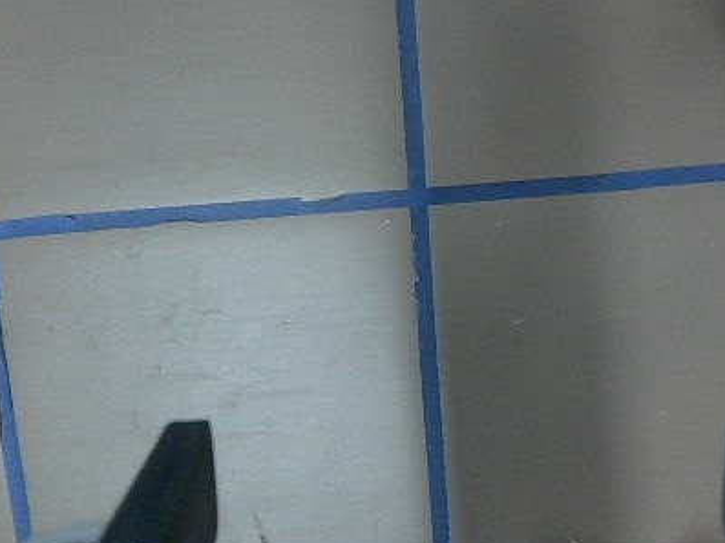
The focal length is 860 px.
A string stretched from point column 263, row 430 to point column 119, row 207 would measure 0.147 m.
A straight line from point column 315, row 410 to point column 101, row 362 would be 0.122 m long.
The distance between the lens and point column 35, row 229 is 0.474 m.
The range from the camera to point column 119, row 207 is 0.469 m.
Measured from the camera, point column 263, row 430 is 0.490 m away.
